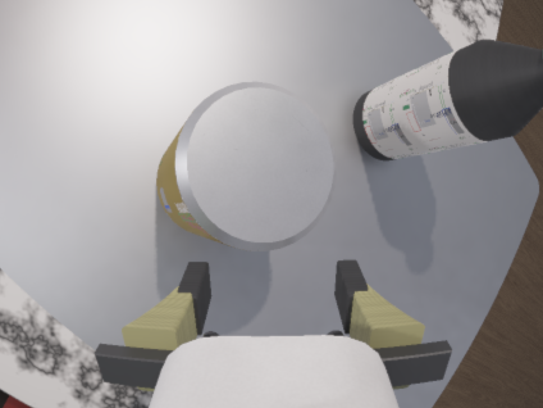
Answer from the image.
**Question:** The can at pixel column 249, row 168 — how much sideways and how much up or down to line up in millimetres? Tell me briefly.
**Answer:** The move is 10 mm left and 46 mm up.

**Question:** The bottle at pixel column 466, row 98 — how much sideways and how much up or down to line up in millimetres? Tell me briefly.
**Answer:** The move is 112 mm right and 76 mm up.

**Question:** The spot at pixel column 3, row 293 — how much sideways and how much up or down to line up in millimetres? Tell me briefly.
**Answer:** The move is 178 mm left and 45 mm down.

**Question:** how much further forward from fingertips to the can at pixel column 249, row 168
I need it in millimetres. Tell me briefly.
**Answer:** 10 mm from the fingertips.

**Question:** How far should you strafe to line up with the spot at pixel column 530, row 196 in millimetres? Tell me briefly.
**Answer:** My estimate is 324 mm right.

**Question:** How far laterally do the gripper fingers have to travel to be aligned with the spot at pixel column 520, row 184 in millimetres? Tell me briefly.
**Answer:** It comes to 301 mm right.

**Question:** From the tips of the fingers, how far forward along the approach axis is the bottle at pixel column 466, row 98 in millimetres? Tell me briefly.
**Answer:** About 61 mm along the axis.

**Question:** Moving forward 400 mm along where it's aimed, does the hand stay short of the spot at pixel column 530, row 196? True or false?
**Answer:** false

